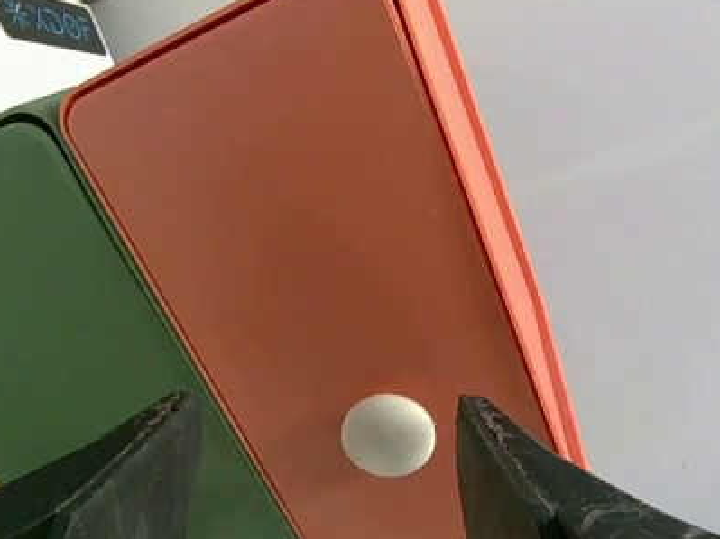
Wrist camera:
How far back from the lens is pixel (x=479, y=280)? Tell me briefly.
Somewhere near 14.5 centimeters.

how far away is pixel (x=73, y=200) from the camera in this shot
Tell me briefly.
Around 14.7 centimeters.

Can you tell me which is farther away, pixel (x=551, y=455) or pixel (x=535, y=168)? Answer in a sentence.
Pixel (x=535, y=168) is further.

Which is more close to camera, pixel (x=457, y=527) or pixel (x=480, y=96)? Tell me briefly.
Looks like pixel (x=457, y=527).

